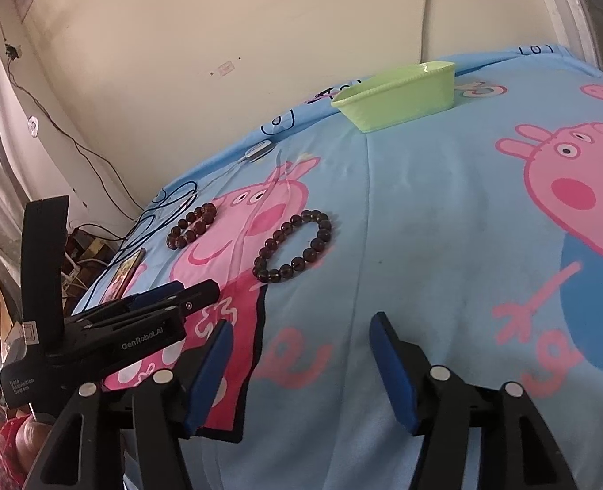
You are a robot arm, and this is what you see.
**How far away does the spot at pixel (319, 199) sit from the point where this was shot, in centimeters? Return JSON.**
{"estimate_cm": 24.3}

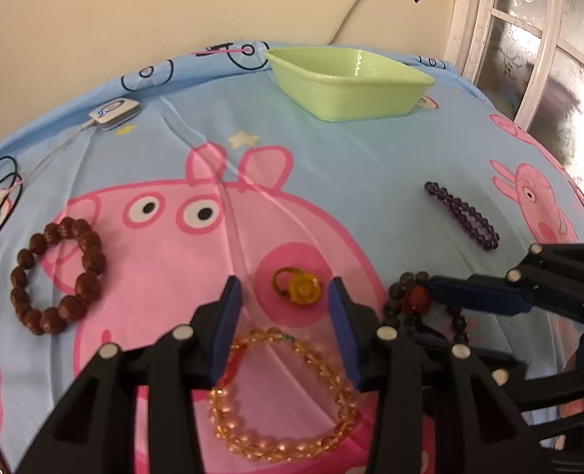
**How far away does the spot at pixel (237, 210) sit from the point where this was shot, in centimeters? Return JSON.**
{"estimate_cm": 16.1}

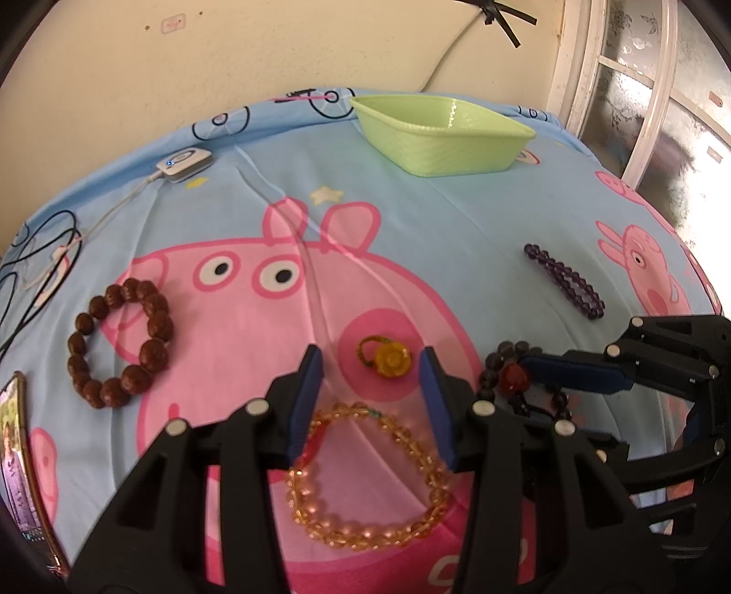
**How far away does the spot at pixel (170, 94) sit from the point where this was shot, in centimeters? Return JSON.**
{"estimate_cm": 24.0}

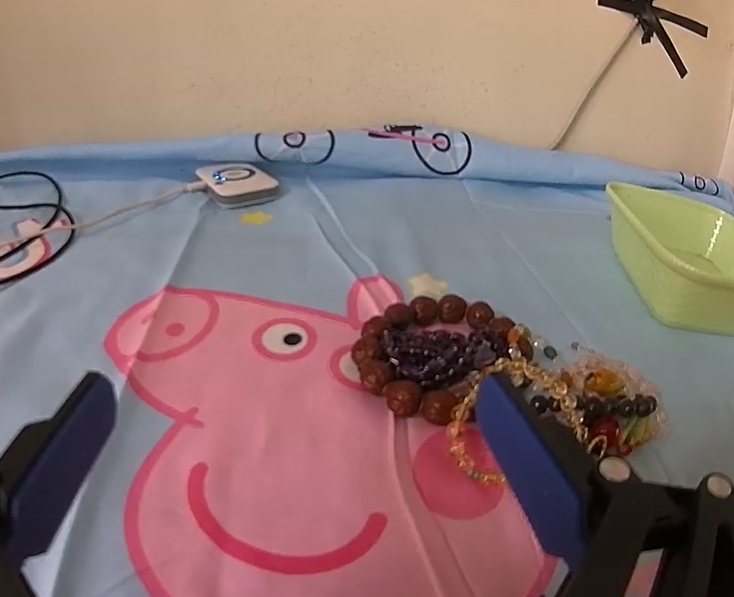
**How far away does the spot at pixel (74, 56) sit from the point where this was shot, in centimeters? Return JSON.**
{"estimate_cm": 34.9}

